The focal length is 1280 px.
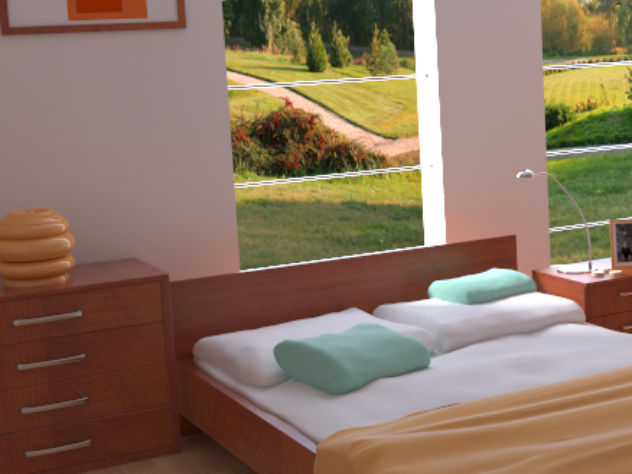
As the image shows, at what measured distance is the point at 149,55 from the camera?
4698mm

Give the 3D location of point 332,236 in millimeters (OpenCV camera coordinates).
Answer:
(98, -5, 7331)

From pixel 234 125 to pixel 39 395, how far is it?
9.95ft

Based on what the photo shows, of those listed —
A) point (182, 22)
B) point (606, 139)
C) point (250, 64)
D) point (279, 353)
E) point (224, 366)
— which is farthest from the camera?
point (606, 139)

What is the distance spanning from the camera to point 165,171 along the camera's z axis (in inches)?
188

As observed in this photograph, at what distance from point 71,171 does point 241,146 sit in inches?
98.6

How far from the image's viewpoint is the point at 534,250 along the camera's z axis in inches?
214

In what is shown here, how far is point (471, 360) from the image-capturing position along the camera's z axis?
4.18 metres

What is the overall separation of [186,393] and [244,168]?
276cm

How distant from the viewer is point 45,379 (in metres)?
4.28

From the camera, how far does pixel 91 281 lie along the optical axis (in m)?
4.35

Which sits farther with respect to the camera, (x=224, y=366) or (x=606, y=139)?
(x=606, y=139)

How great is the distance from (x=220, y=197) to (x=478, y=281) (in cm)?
102

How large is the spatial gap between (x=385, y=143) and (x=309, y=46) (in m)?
0.71

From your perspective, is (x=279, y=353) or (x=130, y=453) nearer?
(x=279, y=353)

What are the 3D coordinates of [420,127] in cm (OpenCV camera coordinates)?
(44, -46, 536)

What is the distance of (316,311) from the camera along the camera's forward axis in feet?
15.7

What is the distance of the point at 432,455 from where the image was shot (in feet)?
10.6

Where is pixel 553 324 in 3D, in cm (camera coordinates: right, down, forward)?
(85, 31, 452)

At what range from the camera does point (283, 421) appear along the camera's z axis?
3.78 meters

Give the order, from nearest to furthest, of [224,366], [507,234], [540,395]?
1. [540,395]
2. [224,366]
3. [507,234]

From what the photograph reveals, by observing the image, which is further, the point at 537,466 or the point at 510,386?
the point at 510,386

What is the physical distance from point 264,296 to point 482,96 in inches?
51.3
